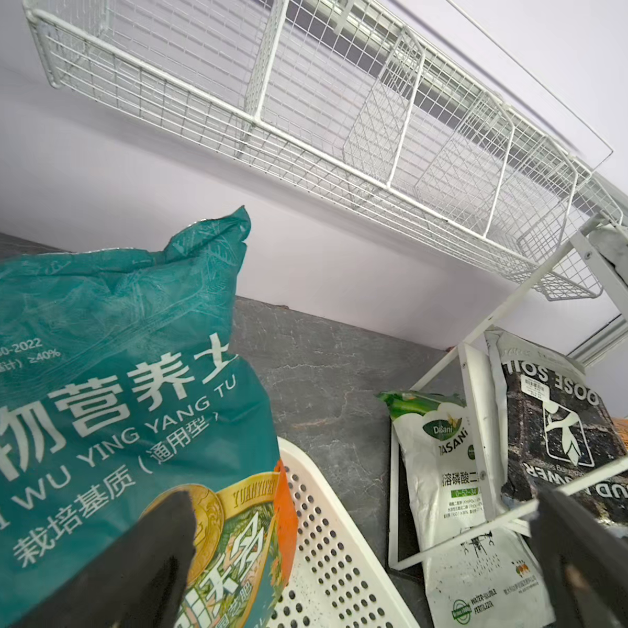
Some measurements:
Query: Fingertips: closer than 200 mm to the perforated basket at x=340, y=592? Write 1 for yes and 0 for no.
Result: 0
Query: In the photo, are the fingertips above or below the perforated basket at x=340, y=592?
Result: above
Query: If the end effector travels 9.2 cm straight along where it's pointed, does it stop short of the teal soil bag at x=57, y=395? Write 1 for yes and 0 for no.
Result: 0
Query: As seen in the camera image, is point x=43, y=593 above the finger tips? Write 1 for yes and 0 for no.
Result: 0
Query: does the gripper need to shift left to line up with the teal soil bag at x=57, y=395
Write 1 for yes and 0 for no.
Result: 1
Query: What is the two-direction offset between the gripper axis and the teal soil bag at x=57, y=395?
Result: left by 148 mm, down by 25 mm
